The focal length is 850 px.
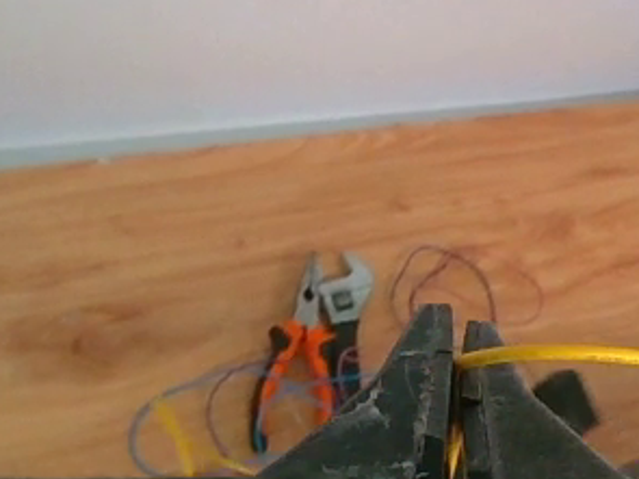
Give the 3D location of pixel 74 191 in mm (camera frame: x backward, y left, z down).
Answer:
(-652, 176, -35)

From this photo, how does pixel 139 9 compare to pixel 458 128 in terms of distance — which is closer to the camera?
pixel 139 9

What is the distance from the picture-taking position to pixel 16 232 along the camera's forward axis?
2.034 ft

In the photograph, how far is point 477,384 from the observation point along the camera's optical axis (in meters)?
0.11

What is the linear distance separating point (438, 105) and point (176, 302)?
358 mm

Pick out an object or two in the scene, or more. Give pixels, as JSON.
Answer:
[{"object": "yellow wire", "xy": [596, 356]}]

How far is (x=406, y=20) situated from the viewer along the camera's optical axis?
28.19 inches

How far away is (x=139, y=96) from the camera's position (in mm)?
677

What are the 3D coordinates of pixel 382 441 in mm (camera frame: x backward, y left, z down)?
(-89, -7, 21)

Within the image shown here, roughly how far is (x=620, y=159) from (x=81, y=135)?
0.53 metres

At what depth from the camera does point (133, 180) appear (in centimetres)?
67.3

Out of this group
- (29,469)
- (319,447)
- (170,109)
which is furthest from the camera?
(170,109)

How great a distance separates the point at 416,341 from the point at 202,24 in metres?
0.55

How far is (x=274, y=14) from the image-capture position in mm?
655

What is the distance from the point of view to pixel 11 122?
2.139ft

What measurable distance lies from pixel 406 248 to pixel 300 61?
0.18 m

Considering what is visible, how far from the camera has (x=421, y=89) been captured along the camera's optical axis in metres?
0.81

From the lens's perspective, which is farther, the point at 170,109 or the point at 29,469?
the point at 170,109
